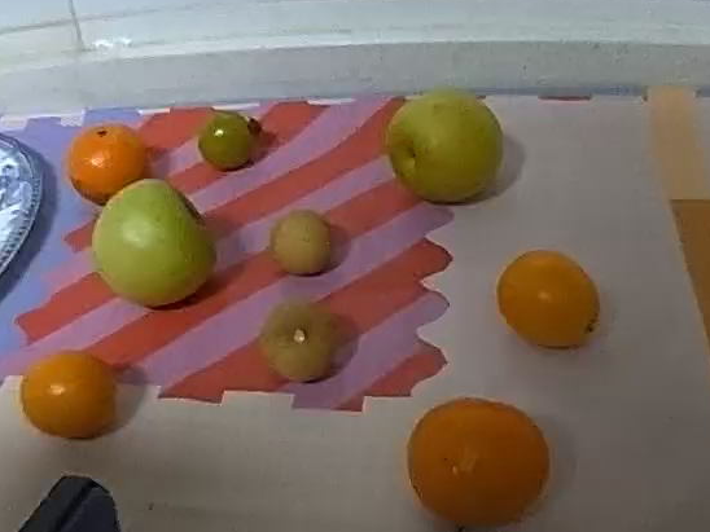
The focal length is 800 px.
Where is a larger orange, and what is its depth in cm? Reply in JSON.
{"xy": [474, 456], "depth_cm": 21.6}
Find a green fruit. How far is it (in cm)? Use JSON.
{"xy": [150, 245], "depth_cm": 29.1}
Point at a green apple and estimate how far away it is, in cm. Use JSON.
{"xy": [446, 146], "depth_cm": 33.1}
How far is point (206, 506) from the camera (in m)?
0.24
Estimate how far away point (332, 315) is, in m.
0.31
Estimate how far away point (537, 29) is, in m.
0.39
